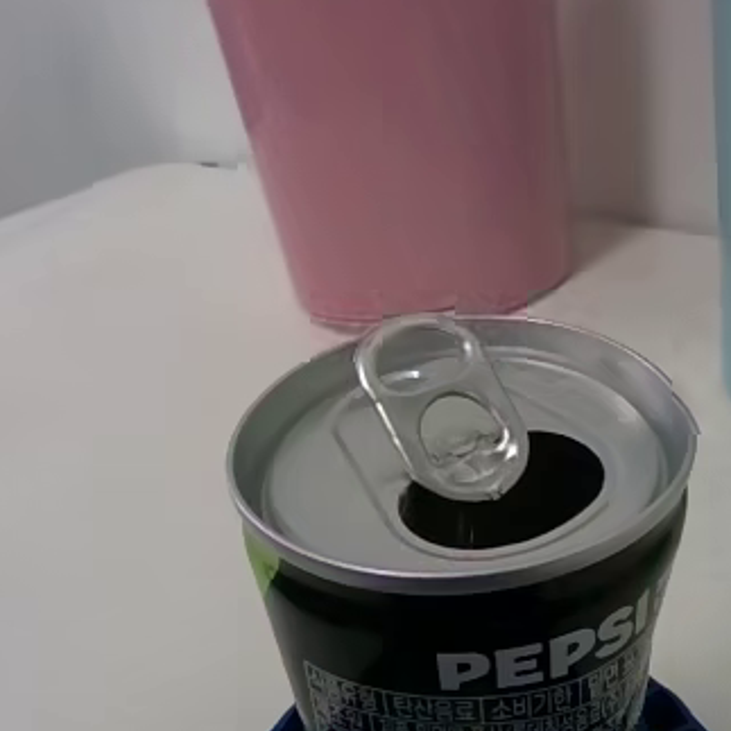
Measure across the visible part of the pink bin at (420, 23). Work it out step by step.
Real size ≈ 14.5 cm
Endpoints: (221, 40), (553, 13)
Size in the image = sqrt((553 - 221)^2 + (40 - 13)^2) = 333 px
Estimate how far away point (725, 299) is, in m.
0.315
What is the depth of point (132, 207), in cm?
71.6
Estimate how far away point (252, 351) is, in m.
0.435
